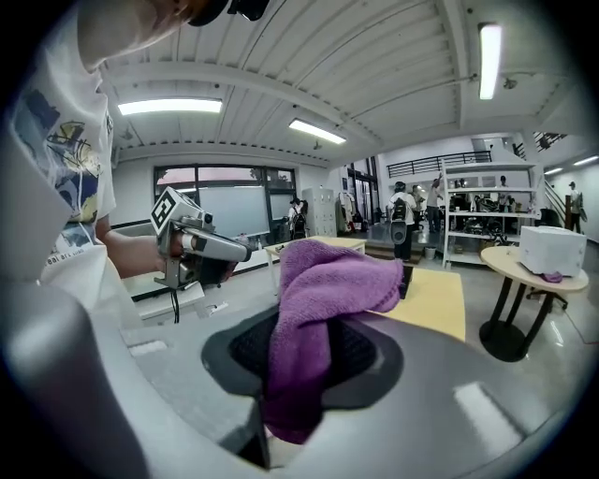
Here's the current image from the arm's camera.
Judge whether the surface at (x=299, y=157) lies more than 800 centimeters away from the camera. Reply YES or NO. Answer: NO
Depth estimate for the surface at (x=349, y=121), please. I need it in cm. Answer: It's 209.6 centimeters away.
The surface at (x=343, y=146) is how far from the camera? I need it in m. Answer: 3.248 meters or so.
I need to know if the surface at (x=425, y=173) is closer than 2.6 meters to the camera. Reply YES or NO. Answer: NO
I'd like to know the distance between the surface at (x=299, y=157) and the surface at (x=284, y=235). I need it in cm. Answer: It comes to 220.0 centimeters.
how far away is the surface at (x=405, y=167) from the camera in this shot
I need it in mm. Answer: I'd say 6390 millimeters.
